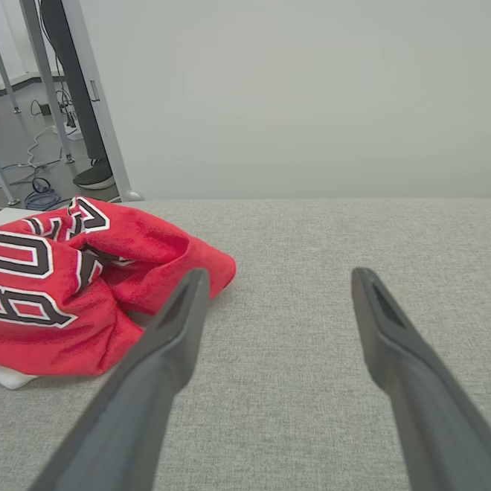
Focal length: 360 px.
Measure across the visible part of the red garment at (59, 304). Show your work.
Physical size ≈ 12.1 cm
Opposite edges: (39, 374), (91, 199)
Apparent size = √((91 - 39)² + (374 - 199)²) = 183 px
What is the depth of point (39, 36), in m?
1.205
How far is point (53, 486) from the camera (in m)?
0.053
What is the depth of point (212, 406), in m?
0.231
